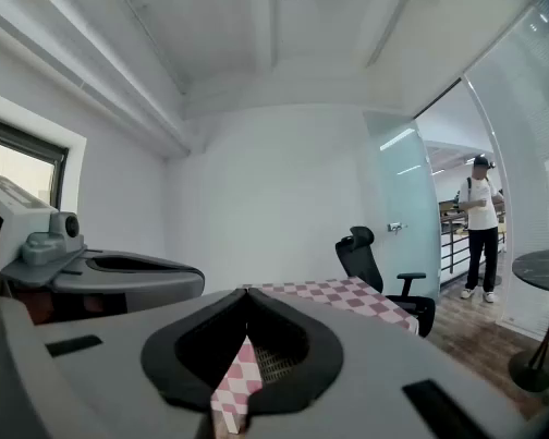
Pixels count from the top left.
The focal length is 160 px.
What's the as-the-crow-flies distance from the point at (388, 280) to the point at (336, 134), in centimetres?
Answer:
About 165.9 centimetres
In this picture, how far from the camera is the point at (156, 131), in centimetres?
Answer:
About 106.3 centimetres
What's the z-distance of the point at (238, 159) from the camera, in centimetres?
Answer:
About 164.2 centimetres
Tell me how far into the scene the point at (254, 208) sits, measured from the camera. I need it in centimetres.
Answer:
About 163.7 centimetres
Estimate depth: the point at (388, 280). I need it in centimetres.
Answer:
About 158.0 centimetres
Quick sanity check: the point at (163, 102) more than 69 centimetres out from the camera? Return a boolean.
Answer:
True
